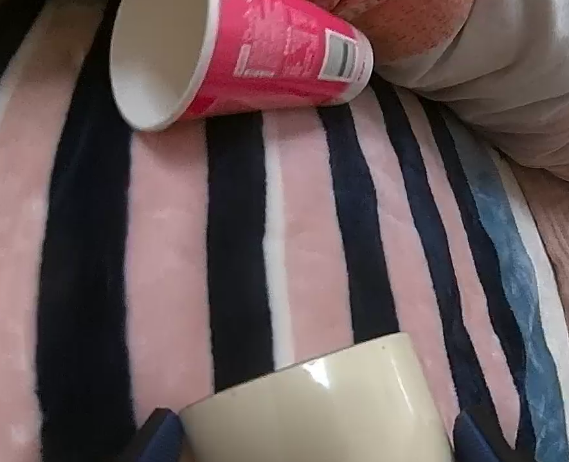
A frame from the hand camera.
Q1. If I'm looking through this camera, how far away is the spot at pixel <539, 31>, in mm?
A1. 187 mm

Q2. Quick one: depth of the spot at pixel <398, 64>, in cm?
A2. 24.4 cm

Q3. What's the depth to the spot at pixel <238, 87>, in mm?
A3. 150 mm

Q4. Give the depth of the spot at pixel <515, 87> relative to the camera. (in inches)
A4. 9.4 in

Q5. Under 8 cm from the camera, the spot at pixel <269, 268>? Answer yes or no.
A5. No

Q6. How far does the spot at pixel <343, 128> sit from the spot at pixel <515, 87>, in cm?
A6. 13.5 cm

